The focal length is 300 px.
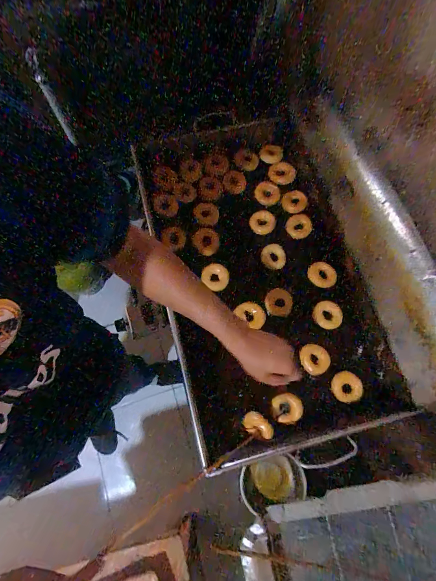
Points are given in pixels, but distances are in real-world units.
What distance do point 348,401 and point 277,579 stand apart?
0.395 metres

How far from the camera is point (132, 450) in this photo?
29.81 inches

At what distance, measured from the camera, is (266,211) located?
2.757 ft

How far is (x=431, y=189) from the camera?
2.079 feet

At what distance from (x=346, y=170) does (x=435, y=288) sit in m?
0.343

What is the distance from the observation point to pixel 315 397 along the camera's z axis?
754 millimetres

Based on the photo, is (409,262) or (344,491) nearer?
(344,491)

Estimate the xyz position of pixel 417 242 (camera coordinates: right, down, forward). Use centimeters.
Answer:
(44.6, -10.7, 68.3)

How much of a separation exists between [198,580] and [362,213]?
0.906 meters

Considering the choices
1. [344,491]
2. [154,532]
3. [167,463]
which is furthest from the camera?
[167,463]

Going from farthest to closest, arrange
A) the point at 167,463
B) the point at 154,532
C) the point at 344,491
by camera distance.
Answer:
1. the point at 167,463
2. the point at 154,532
3. the point at 344,491

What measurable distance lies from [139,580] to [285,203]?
945 mm

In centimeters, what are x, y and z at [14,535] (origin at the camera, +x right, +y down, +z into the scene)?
(-44.6, 53.7, 64.0)

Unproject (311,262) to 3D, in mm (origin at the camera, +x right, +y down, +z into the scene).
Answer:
(257, -77, 839)

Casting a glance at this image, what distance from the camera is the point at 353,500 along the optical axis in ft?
1.954

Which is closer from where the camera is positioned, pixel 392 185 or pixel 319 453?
pixel 319 453

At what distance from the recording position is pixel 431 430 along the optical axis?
2.123 feet

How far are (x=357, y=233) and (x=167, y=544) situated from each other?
33.87 inches

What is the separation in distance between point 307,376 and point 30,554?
2.393ft

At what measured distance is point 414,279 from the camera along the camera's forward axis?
0.692m

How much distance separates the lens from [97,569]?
615 mm

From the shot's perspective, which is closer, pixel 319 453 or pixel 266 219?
pixel 319 453

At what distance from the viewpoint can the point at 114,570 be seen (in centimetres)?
61.5
